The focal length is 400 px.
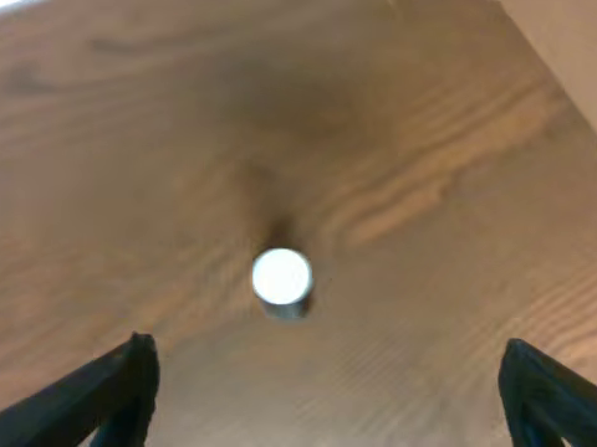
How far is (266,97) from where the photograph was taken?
379 mm

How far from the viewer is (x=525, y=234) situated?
34.7 centimetres

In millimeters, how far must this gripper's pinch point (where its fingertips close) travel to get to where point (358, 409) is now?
250

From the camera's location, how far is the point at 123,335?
12.92 inches

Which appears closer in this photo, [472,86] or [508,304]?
[508,304]

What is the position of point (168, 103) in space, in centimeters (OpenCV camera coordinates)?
(-11.7, -11.0, 37.7)

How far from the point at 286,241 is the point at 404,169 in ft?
0.41

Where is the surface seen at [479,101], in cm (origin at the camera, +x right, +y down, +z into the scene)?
(17.7, -11.9, 37.8)

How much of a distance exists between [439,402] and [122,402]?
0.29m

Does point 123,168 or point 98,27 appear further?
point 98,27

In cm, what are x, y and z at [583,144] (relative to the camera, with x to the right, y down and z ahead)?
(27.8, -7.7, 36.9)

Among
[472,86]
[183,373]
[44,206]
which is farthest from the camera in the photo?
[472,86]

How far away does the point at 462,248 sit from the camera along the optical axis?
0.34 meters

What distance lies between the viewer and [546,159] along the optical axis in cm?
36.5

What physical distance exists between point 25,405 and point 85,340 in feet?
0.97

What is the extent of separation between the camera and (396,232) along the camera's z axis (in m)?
0.35

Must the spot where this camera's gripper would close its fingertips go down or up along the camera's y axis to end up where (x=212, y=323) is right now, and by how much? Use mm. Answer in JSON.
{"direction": "down", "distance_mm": 46}

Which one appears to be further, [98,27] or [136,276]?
[98,27]

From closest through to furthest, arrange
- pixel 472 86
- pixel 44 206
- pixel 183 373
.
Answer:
pixel 183 373 < pixel 44 206 < pixel 472 86

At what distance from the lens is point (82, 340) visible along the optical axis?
32.8 centimetres

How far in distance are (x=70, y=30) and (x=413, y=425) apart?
1.527 feet

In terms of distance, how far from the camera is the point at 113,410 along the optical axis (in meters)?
0.08

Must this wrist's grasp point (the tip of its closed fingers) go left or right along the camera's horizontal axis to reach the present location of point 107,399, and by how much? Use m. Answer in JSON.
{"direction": "left", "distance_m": 0.042}

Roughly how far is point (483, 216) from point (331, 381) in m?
0.20

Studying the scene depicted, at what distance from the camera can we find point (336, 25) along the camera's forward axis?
0.40 m

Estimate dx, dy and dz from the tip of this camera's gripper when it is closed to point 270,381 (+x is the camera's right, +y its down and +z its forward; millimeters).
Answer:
(-28, 90, 224)

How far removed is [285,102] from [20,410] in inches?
13.59
